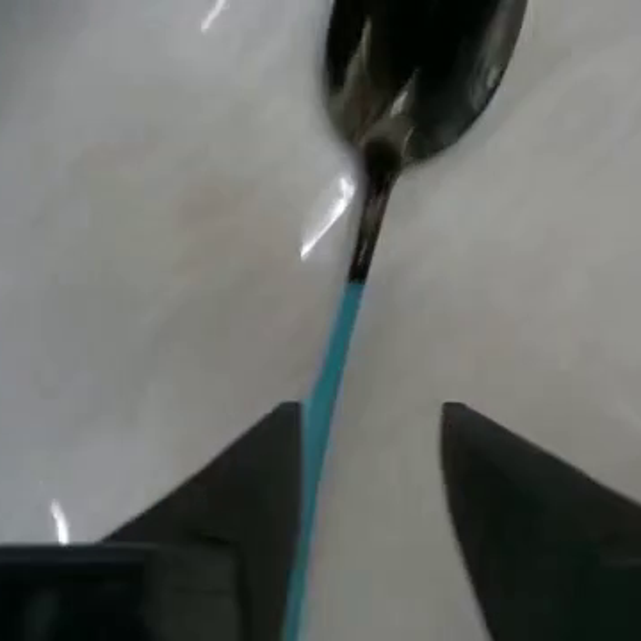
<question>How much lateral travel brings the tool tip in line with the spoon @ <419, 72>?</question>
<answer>1.4cm right</answer>
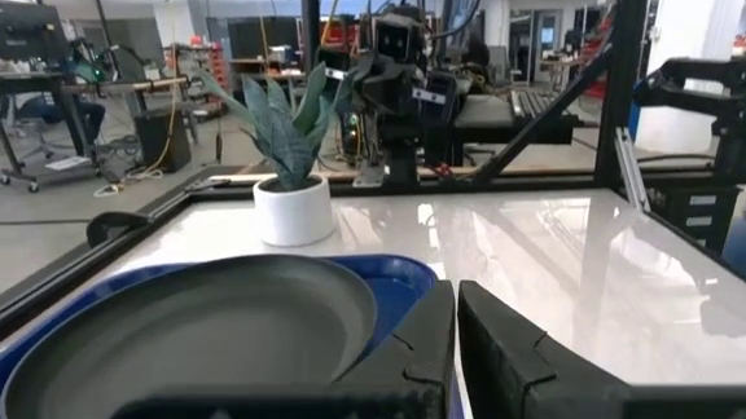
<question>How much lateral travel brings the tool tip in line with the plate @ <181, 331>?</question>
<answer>22.5cm left</answer>
